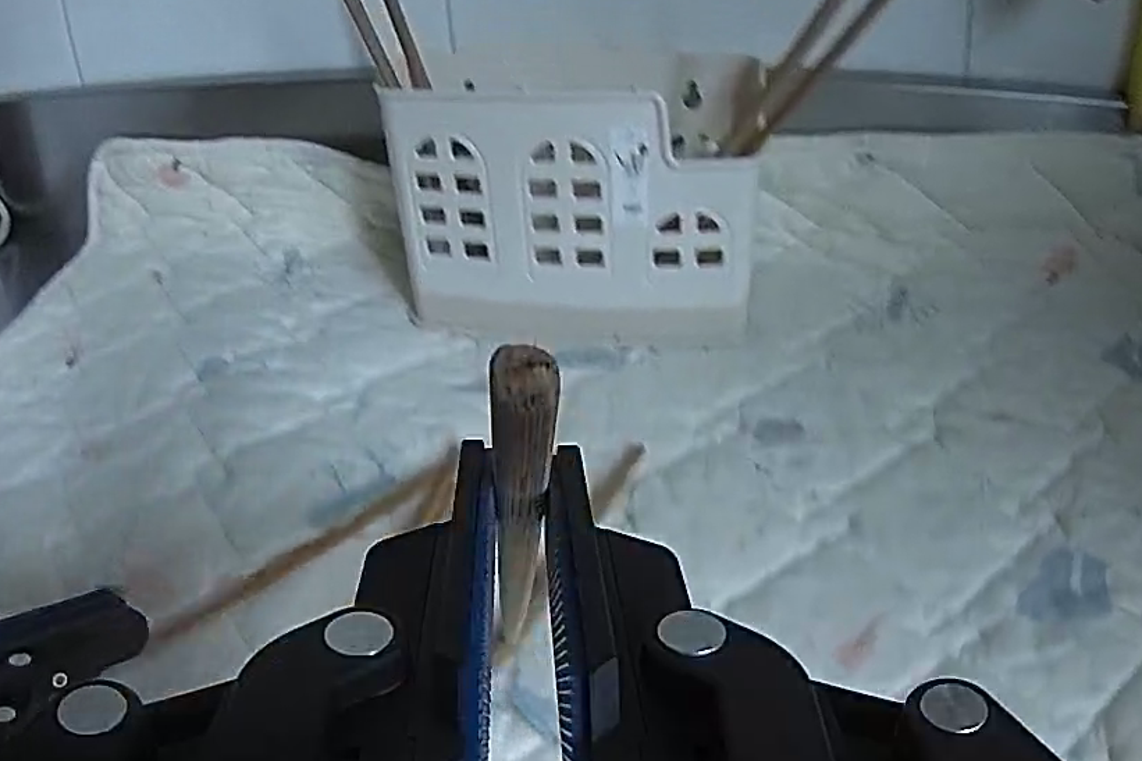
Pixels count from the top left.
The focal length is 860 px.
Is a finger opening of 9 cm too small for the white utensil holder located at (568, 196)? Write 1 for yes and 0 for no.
1
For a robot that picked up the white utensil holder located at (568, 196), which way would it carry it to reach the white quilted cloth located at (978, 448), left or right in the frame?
Right
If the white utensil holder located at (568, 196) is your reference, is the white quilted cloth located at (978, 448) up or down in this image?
Down
